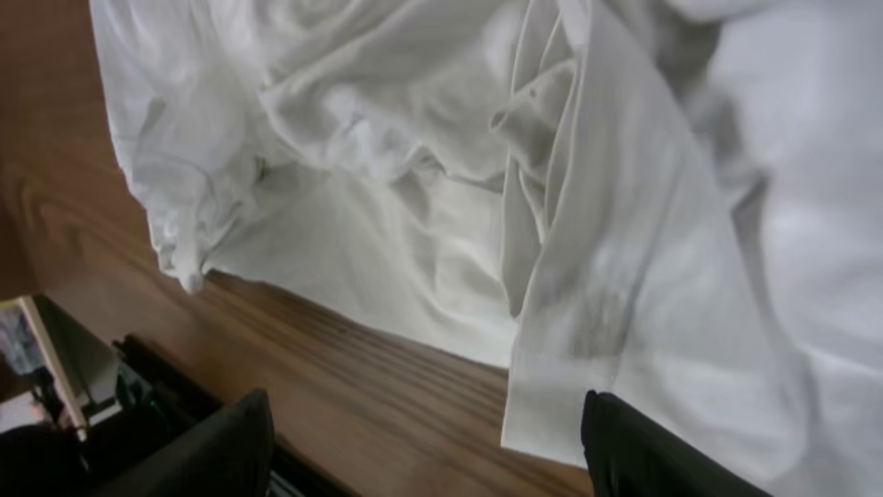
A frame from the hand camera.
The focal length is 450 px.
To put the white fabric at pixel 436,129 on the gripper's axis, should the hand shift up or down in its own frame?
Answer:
up
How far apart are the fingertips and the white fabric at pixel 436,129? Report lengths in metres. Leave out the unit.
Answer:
0.08
